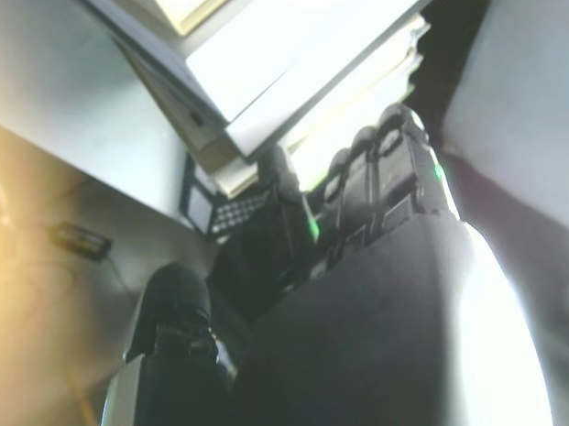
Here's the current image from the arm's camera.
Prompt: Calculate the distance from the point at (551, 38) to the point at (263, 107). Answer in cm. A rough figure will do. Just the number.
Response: 25

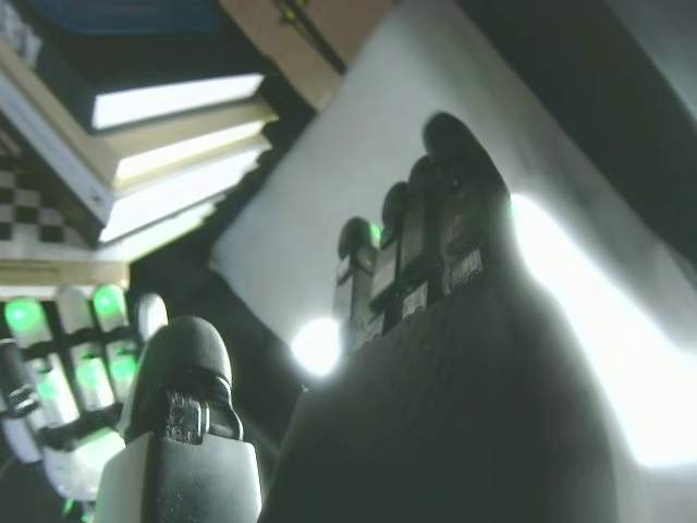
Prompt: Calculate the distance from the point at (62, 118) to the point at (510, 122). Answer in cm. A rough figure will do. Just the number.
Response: 36

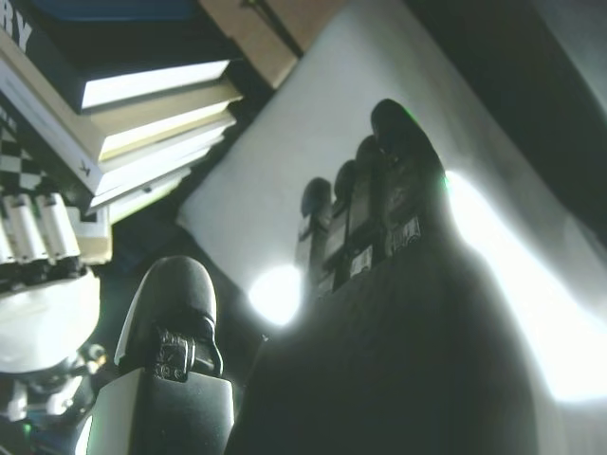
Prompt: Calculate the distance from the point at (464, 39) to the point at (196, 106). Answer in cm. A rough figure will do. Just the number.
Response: 33

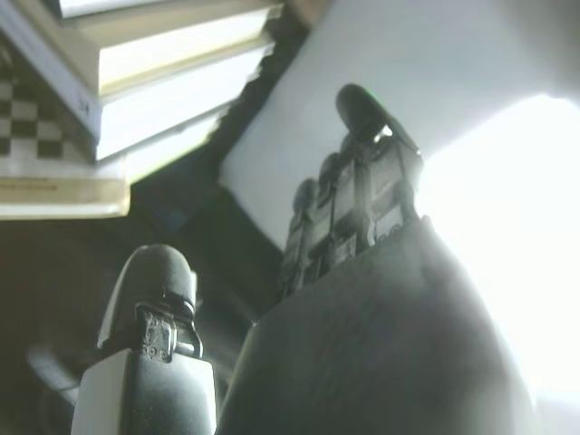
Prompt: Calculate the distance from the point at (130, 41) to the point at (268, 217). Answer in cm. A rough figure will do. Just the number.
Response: 42

